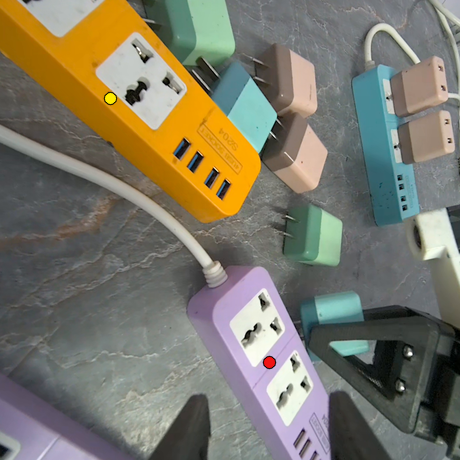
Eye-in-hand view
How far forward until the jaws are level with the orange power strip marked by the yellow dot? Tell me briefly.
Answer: 91 mm or so.
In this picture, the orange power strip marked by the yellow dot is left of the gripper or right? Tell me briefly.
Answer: Easy: left.
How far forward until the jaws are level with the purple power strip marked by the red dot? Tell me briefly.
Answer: Something like 76 mm.
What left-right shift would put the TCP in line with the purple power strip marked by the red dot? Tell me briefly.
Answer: About 6 mm to the right, I think.
